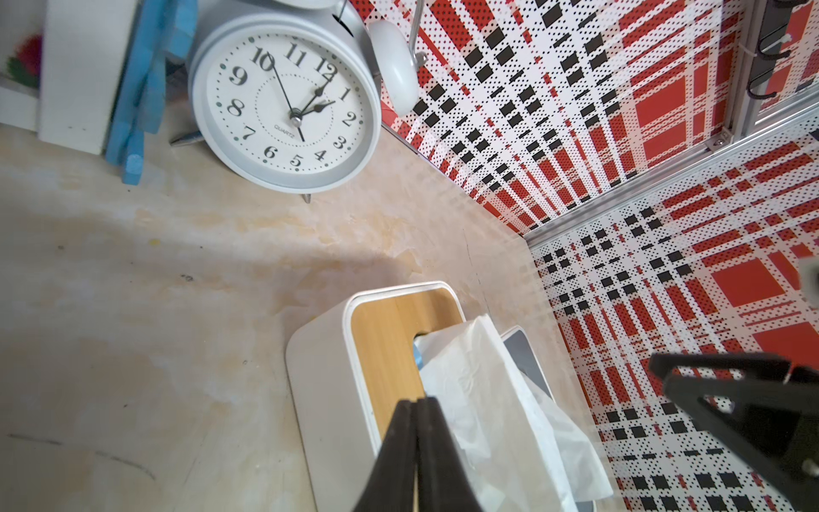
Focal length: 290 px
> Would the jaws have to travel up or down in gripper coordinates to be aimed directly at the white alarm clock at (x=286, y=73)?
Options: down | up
up
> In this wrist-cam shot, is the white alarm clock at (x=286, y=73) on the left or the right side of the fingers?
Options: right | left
left
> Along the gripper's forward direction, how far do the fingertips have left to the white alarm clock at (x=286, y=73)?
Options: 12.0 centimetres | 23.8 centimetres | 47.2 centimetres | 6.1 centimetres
12.0 centimetres
